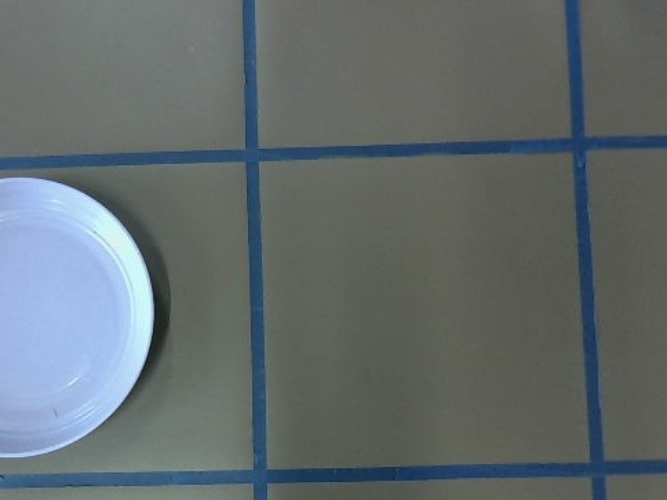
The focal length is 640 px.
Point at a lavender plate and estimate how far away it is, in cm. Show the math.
Location: (15, 314)
Edges: (14, 178), (14, 457)
Apparent size = 457 - 178 = 279 px
Real size ≈ 19.8 cm
Distance = focal length · real size / apparent size = 640 · 19.8 / 279 = 45.4 cm
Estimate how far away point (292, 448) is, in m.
0.457
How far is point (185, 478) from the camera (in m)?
0.458
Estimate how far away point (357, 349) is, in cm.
46.2
